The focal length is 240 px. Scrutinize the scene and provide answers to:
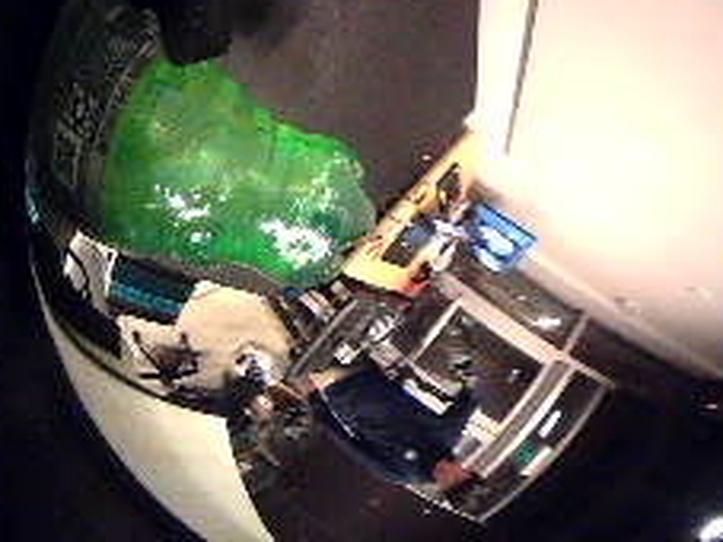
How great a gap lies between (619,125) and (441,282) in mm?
2359

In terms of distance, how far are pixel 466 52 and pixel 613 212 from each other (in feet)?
2.710

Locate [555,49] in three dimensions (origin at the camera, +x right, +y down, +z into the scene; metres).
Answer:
(0.435, -0.509, 0.284)

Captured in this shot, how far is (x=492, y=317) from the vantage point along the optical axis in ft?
7.425

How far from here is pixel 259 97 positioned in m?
0.305

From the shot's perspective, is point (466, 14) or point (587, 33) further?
point (466, 14)

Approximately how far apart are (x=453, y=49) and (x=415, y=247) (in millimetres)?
981

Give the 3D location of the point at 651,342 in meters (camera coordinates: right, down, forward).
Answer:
(2.397, 1.014, 1.259)

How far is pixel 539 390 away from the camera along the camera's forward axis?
1876mm

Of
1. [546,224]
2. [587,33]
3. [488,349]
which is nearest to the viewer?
[587,33]

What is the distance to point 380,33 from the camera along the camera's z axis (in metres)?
0.305

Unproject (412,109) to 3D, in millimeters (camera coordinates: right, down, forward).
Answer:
(103, -382, 498)

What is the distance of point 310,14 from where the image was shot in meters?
0.235

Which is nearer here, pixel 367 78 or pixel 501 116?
pixel 367 78

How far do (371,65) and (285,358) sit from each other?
365.2 centimetres

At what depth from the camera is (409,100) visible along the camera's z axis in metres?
0.467

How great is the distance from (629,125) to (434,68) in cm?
55.9

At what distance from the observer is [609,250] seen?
0.792 meters

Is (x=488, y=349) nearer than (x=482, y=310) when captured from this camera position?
No

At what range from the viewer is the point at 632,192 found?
0.443 metres

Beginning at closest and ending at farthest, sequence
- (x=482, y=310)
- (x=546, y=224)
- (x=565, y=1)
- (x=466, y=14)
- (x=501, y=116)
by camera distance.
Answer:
(x=565, y=1) → (x=466, y=14) → (x=501, y=116) → (x=546, y=224) → (x=482, y=310)

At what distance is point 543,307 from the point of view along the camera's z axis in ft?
7.863

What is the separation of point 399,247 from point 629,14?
1164 mm
